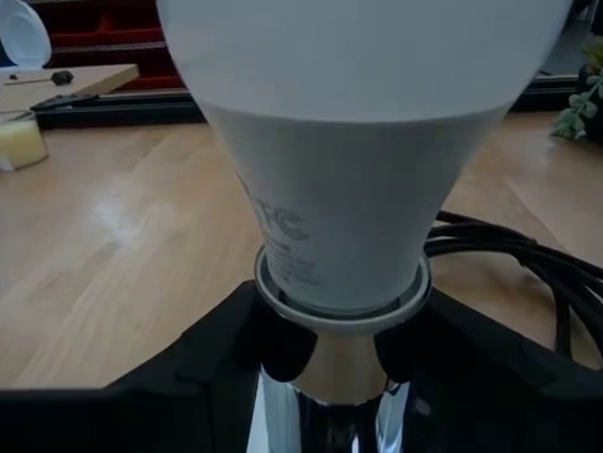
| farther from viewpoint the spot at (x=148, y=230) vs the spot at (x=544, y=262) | the spot at (x=148, y=230) |
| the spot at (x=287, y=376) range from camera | 0.090 m |
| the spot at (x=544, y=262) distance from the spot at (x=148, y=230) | 0.228 m |
